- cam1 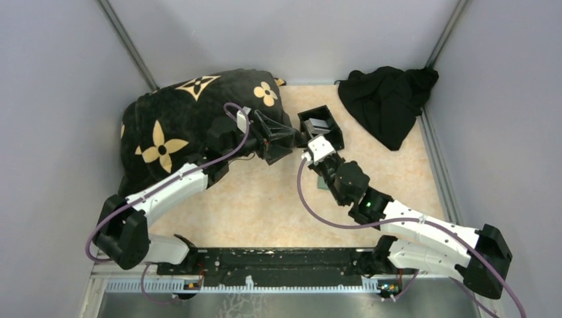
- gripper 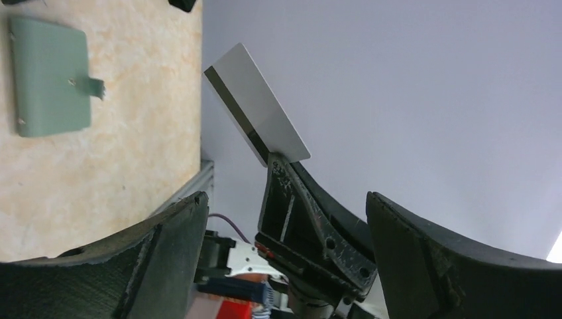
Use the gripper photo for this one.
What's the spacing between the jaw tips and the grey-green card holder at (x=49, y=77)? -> 0.279 m
